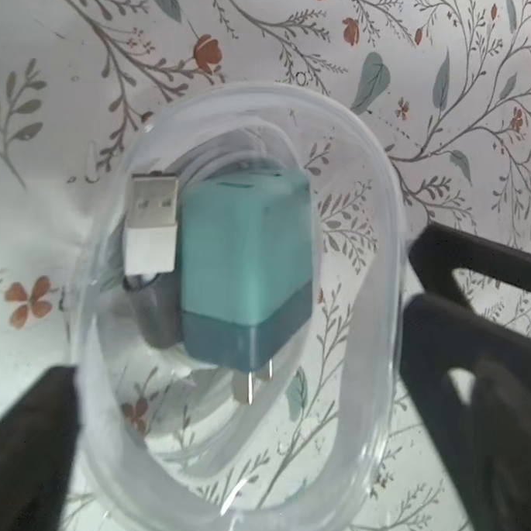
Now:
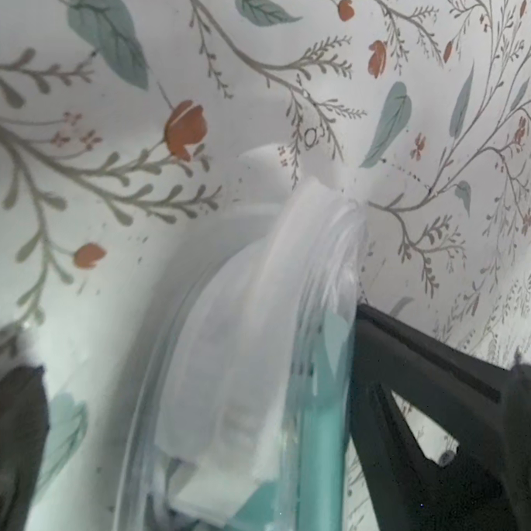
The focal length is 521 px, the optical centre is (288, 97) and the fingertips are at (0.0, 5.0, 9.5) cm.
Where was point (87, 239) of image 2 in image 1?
[149, 109]
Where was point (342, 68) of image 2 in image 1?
[321, 33]
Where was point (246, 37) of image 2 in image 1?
[244, 1]
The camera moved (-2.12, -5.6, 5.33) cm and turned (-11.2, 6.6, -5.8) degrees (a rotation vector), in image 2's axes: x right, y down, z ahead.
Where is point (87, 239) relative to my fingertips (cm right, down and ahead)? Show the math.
Same point in image 1: (149, 109)
Lens distortion: small
Corrected for the turn = (149, 109) rotated by (11.2, -6.6, 5.8) degrees = (84, -13)
Parallax in y = -13 − 239 = -252 px
Pixels from centre = -13 − 97 = -110 px
Depth = (focal length × move down − pixels from centre × move ahead) ÷ parallax = (521 × (-5.6) − (-110) × 5.33) ÷ (-252) = (-2917.6 − (-586.3)) ÷ (-252) = -2331.3 ÷ (-252) = 9.3 cm
Right of the camera = (x − centre x) × depth ÷ focal length = (87 − 288) × 9.3 ÷ 521 = -3.6 cm
Down from the camera = (y − centre y) × depth ÷ focal length = (239 − 97) × 9.3 ÷ 521 = 2.5 cm
From the fingertips = (right, down, depth) − fingertips = (-3.6, 2.5, 9.3) − (0.0, 5.0, 9.5) = (-3.6, -2.5, -0.2) cm
Between the fingers? no
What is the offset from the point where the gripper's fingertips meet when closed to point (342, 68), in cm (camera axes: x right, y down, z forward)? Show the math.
Same point in image 1: (321, 33)
Lens distortion: small
Corrected for the turn = (321, 33) rotated by (11.2, -6.6, 5.8) degrees = (273, -73)
Parallax in y = -73 − 68 = -141 px
Pixels from centre = -73 − 97 = -170 px
Depth = (focal length × move down − pixels from centre × move ahead) ÷ parallax = (521 × (-5.6) − (-170) × 5.33) ÷ (-141) = (-2917.6 − (-906.1)) ÷ (-141) = -2011.5 ÷ (-141) = 14.3 cm
Right of the camera = (x − centre x) × depth ÷ focal length = (342 − 288) × 14.3 ÷ 521 = 1.5 cm
Down from the camera = (y − centre y) × depth ÷ focal length = (68 − 97) × 14.3 ÷ 521 = -0.8 cm
From the fingertips = (right, down, depth) − fingertips = (1.5, -0.8, 14.3) − (0.0, 5.0, 9.5) = (1.5, -5.8, 4.8) cm
Between the fingers? no
